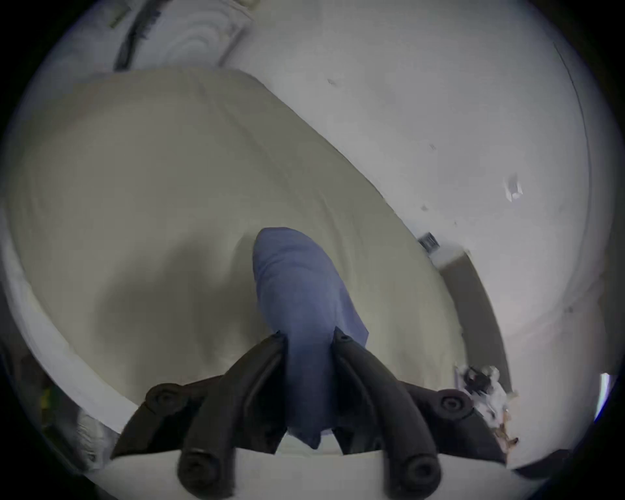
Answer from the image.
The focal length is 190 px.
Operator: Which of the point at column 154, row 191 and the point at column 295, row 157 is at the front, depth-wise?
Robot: the point at column 154, row 191
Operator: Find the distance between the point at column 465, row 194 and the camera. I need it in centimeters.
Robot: 96.5 cm
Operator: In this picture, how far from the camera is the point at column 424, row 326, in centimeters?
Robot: 55.8 cm
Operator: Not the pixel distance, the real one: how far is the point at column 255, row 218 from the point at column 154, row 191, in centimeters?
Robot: 14.8 cm
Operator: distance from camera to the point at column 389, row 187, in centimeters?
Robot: 107.3 cm
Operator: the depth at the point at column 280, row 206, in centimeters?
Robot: 31.7 cm
